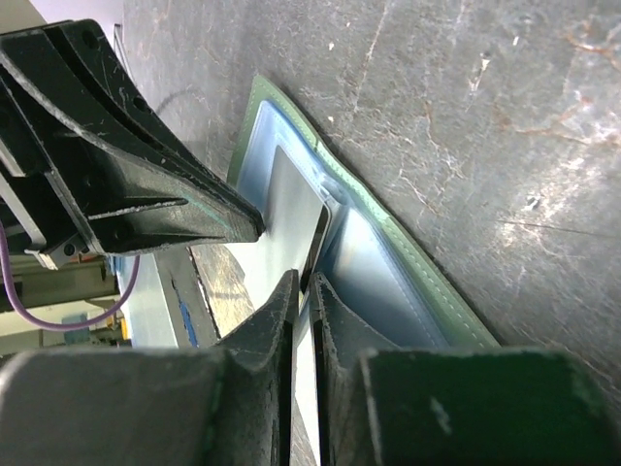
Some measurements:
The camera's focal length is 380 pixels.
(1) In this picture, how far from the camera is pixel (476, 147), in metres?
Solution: Approximately 0.094 metres.
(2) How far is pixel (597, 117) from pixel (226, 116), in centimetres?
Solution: Approximately 19.9 centimetres.
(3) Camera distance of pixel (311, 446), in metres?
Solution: Approximately 0.179 metres.
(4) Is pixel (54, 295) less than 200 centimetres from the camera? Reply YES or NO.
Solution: NO.
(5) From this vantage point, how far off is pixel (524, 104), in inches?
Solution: Approximately 3.3 inches.
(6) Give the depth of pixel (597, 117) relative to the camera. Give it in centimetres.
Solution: Approximately 7.2 centimetres.
